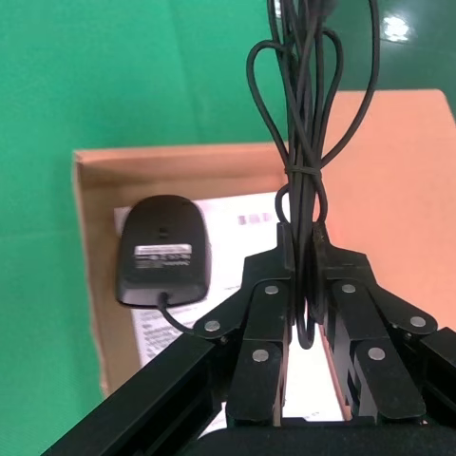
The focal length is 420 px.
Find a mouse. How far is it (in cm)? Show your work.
Pixel: (162, 251)
Edge pixels: (163, 195), (163, 298)
Size in pixels = 298 − 195 = 103 px
Real size ≈ 7.3 cm
Distance = focal length × real size ÷ size in pixels = 420 × 7.3 ÷ 103 = 29.8 cm
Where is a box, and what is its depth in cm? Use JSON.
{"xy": [426, 208], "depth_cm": 36.6}
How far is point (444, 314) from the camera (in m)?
0.345
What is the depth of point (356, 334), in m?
0.094
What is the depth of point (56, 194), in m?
0.287
